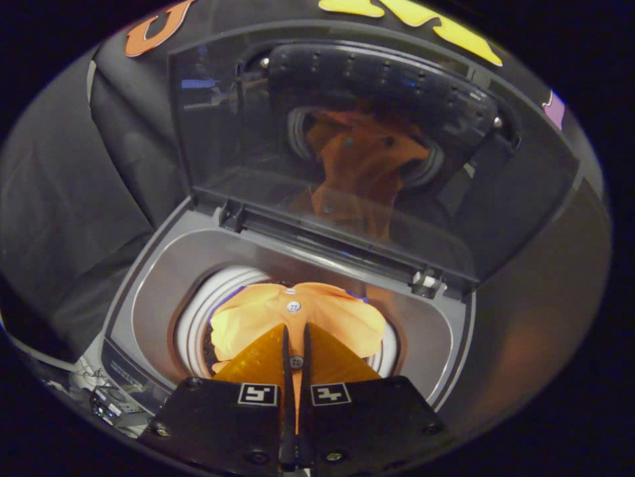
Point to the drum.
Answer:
[201,311]

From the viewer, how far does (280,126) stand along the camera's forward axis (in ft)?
0.459

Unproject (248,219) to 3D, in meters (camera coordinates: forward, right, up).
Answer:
(0.227, -0.076, 0.024)

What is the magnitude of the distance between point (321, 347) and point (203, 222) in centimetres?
20.0

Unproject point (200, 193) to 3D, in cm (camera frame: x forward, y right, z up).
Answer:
(22.1, -13.8, 6.3)

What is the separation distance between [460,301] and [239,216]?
0.910ft

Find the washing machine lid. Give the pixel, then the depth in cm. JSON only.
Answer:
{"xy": [214, 132], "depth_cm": 15.3}

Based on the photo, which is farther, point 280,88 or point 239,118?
point 239,118

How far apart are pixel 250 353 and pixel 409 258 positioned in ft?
0.578

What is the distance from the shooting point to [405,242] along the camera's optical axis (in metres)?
0.198

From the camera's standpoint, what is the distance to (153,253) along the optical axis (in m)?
0.185

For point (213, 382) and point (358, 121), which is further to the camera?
point (358, 121)

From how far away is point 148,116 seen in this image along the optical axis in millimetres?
400

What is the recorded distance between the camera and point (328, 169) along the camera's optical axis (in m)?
0.166

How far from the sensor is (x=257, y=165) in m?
0.180

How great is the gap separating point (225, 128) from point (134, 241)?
3.313 feet

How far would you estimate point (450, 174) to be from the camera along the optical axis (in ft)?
0.443

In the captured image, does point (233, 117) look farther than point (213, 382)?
Yes

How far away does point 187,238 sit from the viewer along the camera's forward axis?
200mm
